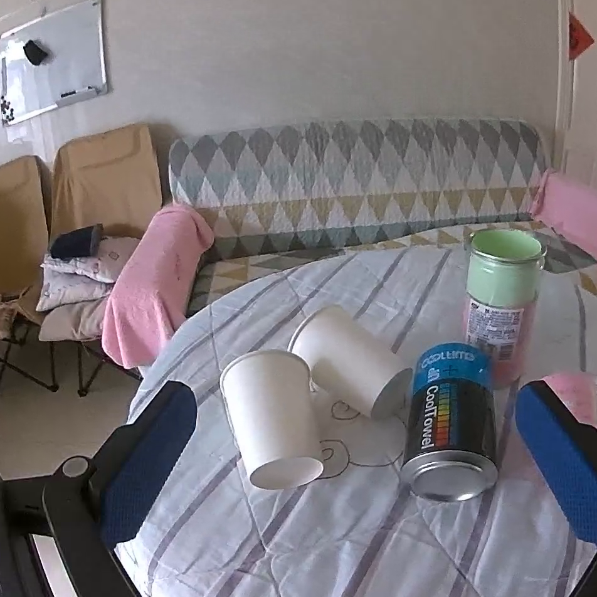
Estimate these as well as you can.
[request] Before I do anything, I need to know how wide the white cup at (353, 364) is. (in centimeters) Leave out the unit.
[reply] 5.8
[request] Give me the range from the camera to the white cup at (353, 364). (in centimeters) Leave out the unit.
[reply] 29.0
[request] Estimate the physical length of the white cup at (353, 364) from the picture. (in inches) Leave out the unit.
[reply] 4.2
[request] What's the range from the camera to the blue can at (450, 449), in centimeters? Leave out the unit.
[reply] 20.6
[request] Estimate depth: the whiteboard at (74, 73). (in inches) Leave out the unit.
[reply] 42.8
